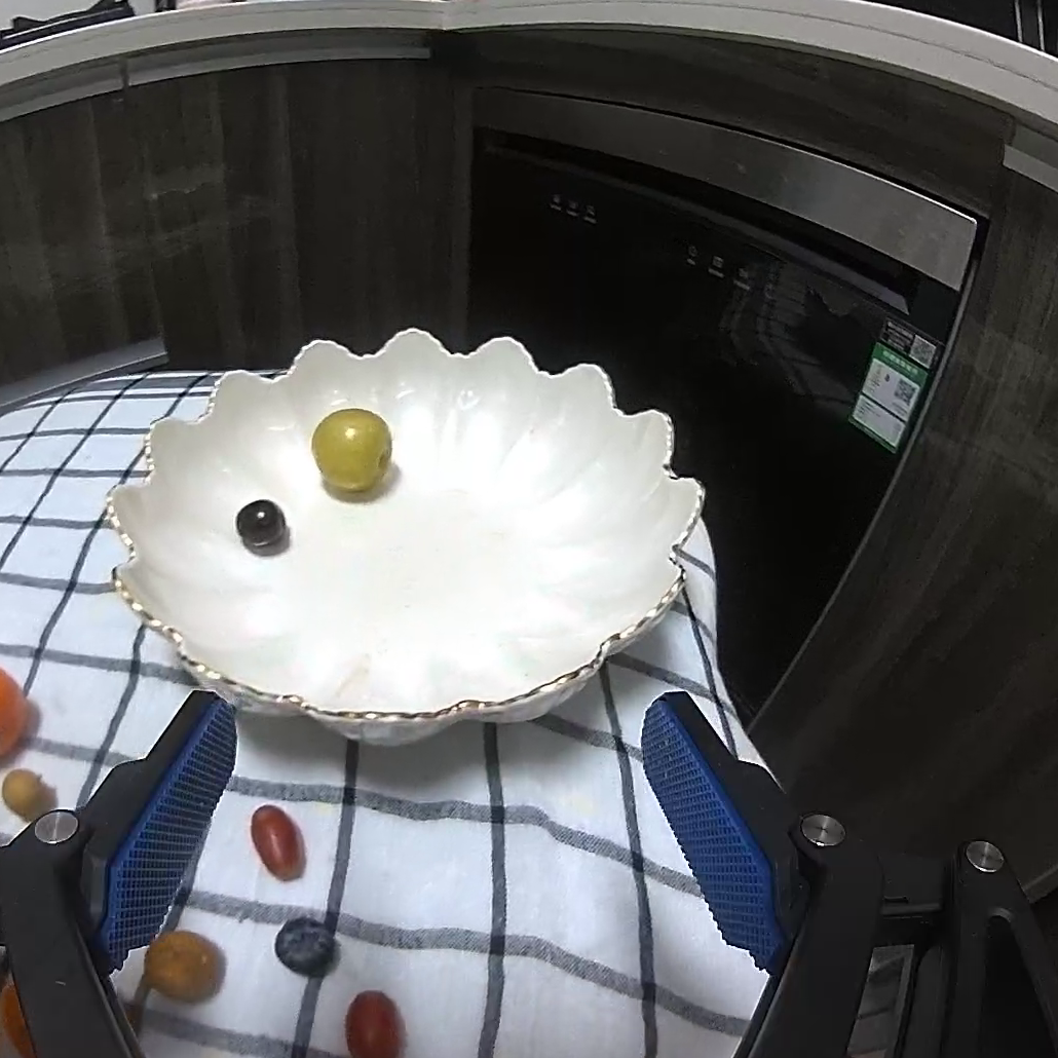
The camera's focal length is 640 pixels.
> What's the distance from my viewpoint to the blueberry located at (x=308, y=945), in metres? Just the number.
0.180
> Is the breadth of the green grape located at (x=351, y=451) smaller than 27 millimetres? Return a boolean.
False
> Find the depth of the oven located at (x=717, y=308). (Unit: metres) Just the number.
0.467
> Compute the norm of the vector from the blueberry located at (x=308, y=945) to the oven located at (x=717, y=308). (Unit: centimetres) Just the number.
51.3
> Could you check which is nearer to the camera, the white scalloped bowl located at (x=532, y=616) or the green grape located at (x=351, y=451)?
white scalloped bowl
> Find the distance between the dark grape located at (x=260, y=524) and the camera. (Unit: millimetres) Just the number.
330
